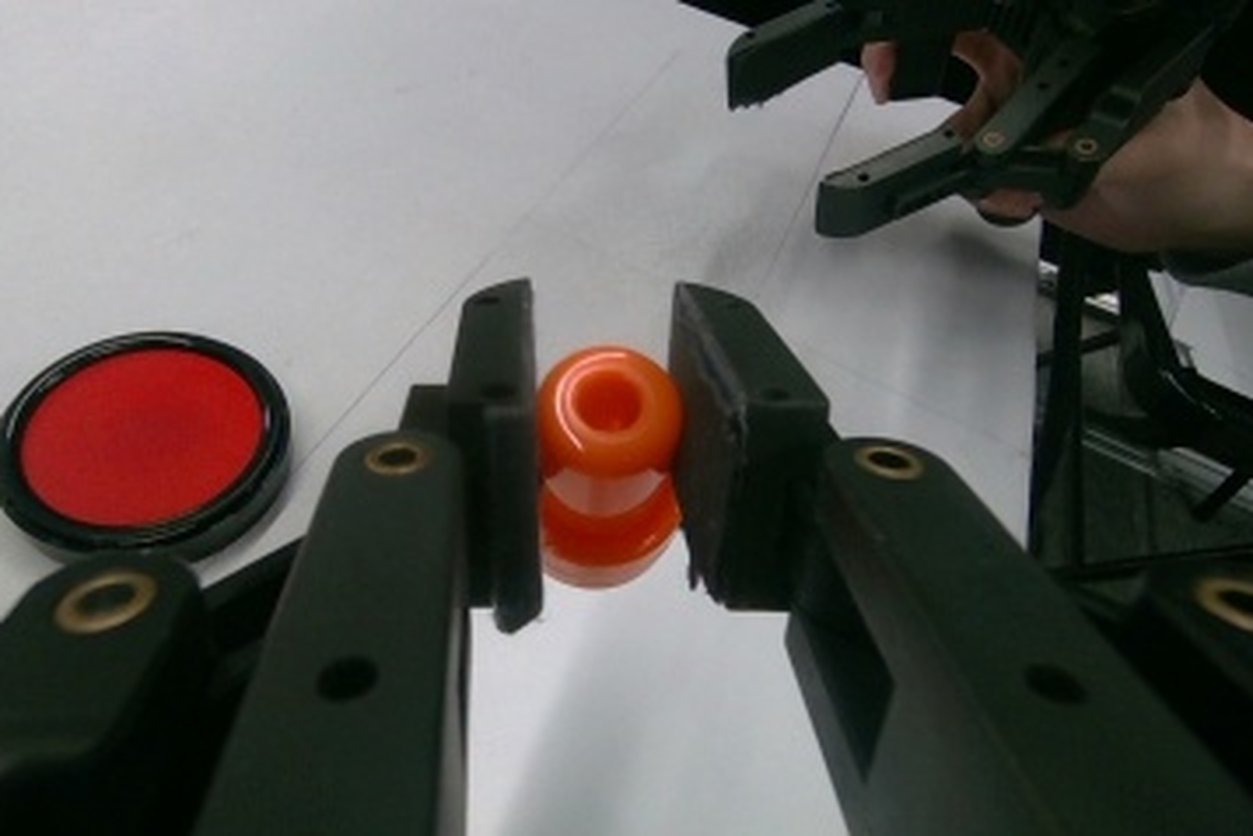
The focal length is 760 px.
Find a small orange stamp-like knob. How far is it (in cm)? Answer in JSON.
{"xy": [607, 393], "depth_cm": 10.4}
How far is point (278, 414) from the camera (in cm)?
20.0
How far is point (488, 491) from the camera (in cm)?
8.2
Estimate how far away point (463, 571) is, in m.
0.07
